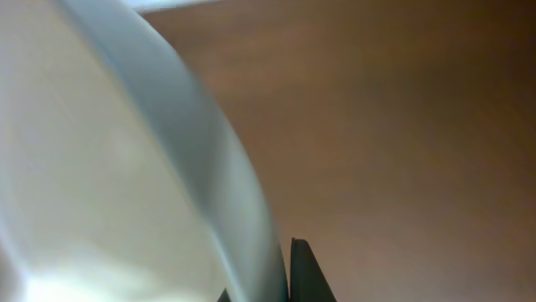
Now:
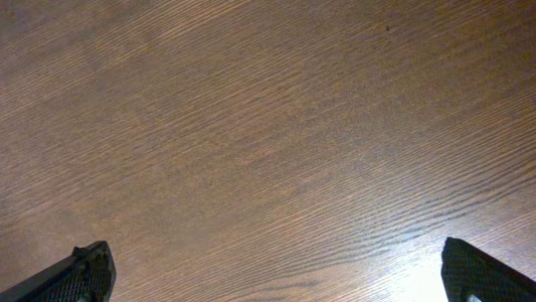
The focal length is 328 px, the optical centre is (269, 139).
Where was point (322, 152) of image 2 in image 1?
[354, 200]
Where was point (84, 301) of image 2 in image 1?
on the gripper
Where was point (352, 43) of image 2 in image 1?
[399, 119]
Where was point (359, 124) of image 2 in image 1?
[392, 185]
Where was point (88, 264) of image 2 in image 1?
on the gripper
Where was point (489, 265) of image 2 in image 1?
on the gripper
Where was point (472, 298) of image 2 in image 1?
on the gripper
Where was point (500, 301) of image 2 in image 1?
on the gripper
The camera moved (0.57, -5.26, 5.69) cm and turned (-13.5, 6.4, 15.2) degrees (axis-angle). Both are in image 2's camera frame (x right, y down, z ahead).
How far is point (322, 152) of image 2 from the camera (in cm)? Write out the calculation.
In image 1: (354, 200)
Lens distortion: small
With the camera's turn undone = (354, 200) rotated by (13.5, -6.4, -15.2) degrees = (318, 103)
Shift in y = 103 - 152 = -49 px
Pixels from centre = 103 - 139 = -36 px
Depth = (focal length × move down - pixels from centre × move ahead) / shift = (328 × (-5.26) - (-36) × 5.69) / (-49) = (-1725.28 - (-204.84)) / (-49) = -1520.44 / (-49) = 31.0 cm
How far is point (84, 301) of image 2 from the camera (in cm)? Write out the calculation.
In image 1: it moves with the camera, so can't triangulate
Estimated depth ≈ 8.4 cm
